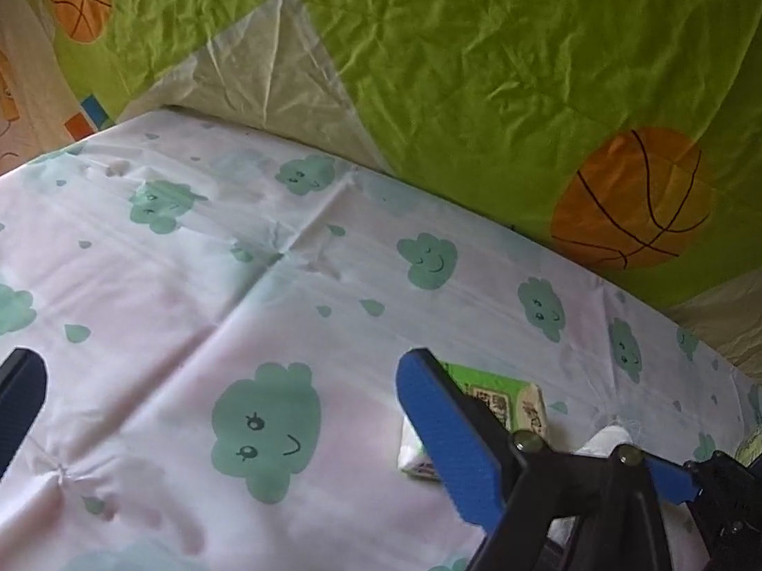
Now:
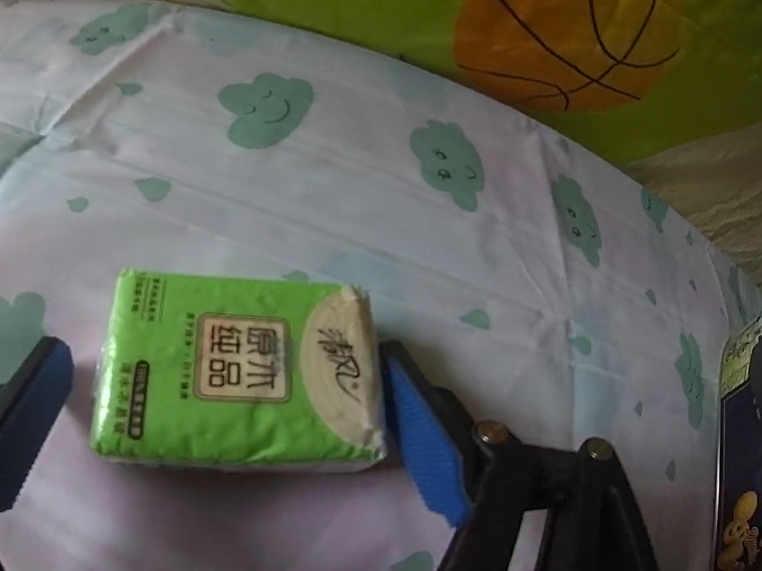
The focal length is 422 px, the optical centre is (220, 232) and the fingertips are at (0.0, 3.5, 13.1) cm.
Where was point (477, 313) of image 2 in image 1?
[560, 404]
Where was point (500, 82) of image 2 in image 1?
[579, 249]
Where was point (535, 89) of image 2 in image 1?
[604, 254]
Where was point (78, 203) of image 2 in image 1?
[324, 309]
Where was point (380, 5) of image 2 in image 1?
[506, 189]
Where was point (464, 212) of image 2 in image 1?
[552, 342]
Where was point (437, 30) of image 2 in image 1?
[541, 211]
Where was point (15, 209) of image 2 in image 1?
[278, 305]
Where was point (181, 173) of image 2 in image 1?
[385, 299]
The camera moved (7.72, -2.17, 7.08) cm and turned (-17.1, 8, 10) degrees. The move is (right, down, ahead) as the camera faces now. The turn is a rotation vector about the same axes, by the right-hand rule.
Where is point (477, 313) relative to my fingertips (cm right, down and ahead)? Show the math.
Match in image 1: (560, 404)
Lens distortion: too large to triangulate
Depth: about 13.6 cm
Right of the camera: about 9.7 cm
Down from the camera: about 3.1 cm
Offset = (right, down, depth) - fingertips = (9.7, 3.1, 13.6) - (0.0, 3.5, 13.1) = (9.7, -0.4, 0.5) cm
If I closed now, would that point be between the fingertips? no
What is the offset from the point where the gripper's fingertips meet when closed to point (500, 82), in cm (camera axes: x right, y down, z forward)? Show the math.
Match in image 1: (579, 249)
Lens distortion: too large to triangulate
Depth: about 20.4 cm
Right of the camera: about 17.0 cm
Down from the camera: about -9.2 cm
Offset = (right, down, depth) - fingertips = (17.0, -9.2, 20.4) - (0.0, 3.5, 13.1) = (17.0, -12.7, 7.3) cm
If I closed now, would that point be between the fingertips? no
